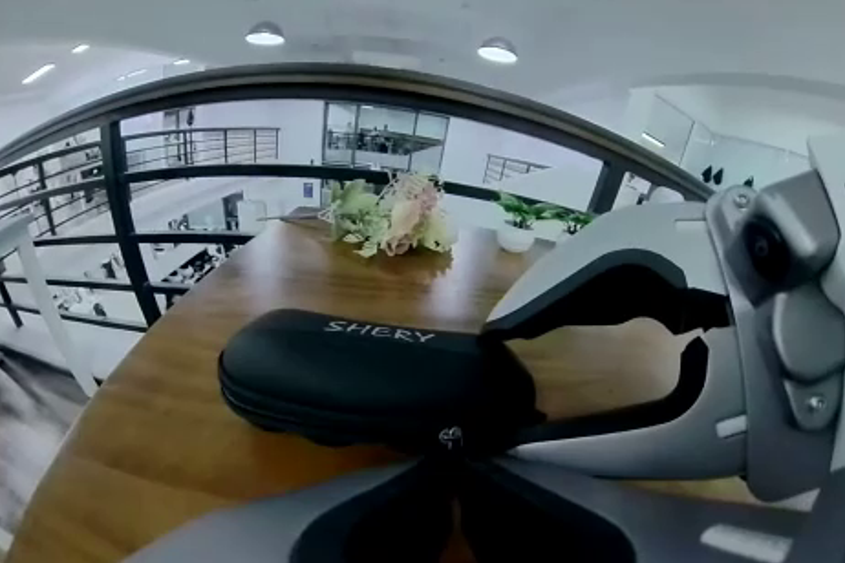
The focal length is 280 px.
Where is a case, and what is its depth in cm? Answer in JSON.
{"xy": [326, 379], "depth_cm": 10.6}
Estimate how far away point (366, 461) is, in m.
0.135
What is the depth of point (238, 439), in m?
0.119
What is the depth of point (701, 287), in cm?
7.4
